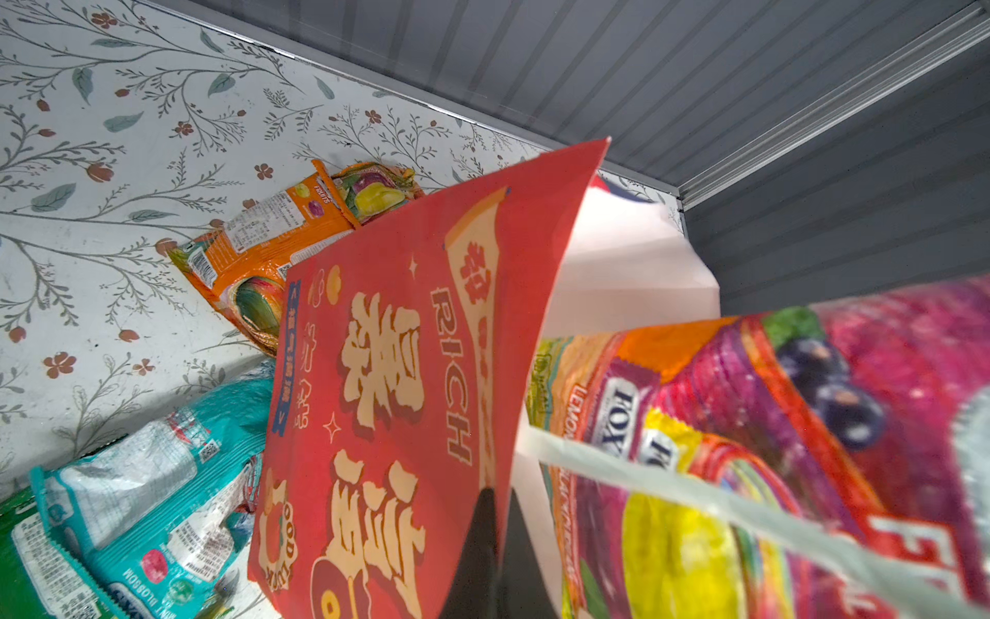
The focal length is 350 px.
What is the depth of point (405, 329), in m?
0.115
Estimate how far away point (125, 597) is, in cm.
20.1
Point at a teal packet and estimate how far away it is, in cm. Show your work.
Position in the image: (149, 508)
Edge pixels: (148, 423), (220, 576)
Size in the image = sqrt((220 - 148)^2 + (576 - 423)^2) = 169 px
Physical size: about 10.7 cm
Distance = focal length * physical size / size in the image = 350 * 10.7 / 169 = 22.2 cm
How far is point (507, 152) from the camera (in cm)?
52.6
